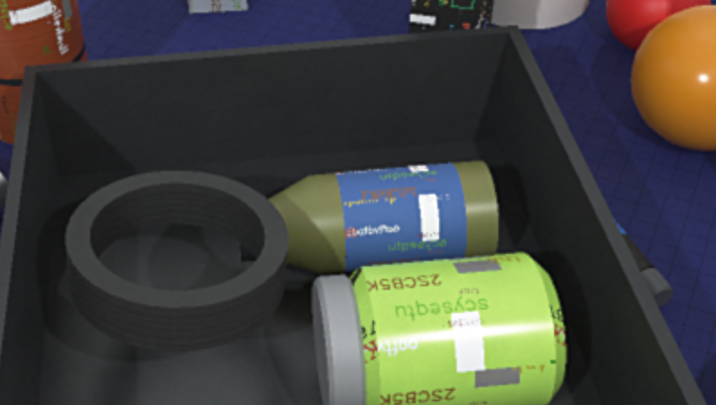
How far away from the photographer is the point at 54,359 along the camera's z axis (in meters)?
0.49

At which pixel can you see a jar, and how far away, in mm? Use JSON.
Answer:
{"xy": [438, 339], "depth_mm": 430}

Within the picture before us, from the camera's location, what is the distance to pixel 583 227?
19.00 inches

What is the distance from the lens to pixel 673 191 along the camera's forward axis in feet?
1.94

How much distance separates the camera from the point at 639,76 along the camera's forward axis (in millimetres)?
594

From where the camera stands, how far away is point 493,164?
0.60 metres

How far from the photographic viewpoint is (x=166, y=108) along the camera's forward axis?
0.56 m

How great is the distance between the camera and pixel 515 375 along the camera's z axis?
437 millimetres
